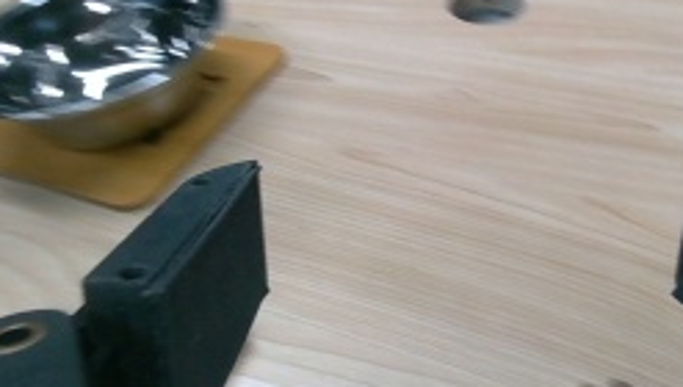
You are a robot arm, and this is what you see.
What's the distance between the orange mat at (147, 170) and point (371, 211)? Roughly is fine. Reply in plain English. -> Close to 114 millimetres.
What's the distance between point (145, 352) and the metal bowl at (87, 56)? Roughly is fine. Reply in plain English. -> Close to 325 millimetres.
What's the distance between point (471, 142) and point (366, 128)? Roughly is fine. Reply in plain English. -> Close to 55 millimetres.
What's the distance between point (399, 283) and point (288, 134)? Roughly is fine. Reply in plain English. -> Close to 111 millimetres.
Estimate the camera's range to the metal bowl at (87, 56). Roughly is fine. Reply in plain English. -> Around 356 millimetres.
